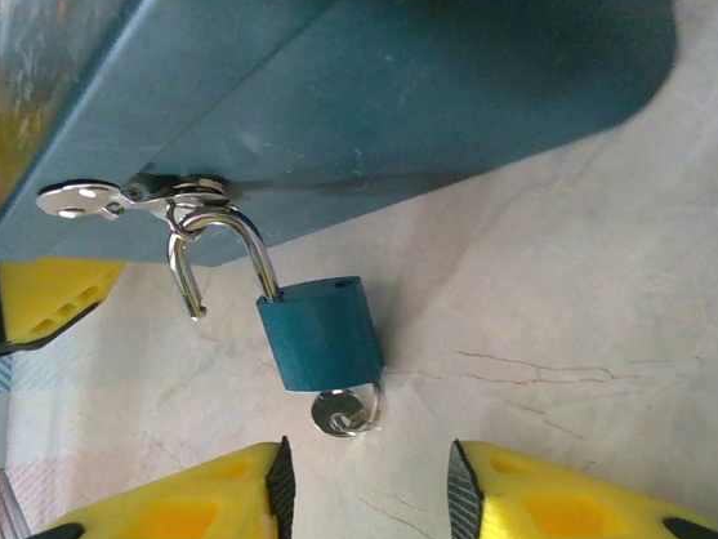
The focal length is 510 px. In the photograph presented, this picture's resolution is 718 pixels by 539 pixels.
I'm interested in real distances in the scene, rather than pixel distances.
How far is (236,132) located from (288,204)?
0.039 meters

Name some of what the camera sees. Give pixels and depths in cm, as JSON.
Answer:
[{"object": "worktop", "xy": [572, 289], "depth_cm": 8.9}, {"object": "hasp", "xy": [134, 197], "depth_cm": 9.9}, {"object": "key", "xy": [343, 414], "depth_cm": 12.6}, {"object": "box", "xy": [378, 83], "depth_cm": 6.8}, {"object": "padlock", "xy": [321, 337], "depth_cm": 11.3}]

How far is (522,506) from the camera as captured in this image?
2.72 inches

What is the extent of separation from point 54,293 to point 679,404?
230 millimetres

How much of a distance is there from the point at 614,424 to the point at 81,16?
98mm

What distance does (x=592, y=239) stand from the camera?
87 millimetres

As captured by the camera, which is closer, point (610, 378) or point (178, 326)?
point (610, 378)

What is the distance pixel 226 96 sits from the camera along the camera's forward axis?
0.067m

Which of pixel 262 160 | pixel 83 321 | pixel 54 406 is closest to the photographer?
pixel 262 160

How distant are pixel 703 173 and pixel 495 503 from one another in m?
0.057

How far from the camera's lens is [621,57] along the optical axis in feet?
0.234

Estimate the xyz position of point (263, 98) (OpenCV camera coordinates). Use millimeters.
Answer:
(-13, -24, 71)

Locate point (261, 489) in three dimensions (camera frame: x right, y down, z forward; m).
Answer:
(-0.014, 0.032, 0.073)

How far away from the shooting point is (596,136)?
88mm

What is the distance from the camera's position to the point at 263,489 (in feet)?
0.242

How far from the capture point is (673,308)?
0.077 m

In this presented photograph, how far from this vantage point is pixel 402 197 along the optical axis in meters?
0.120
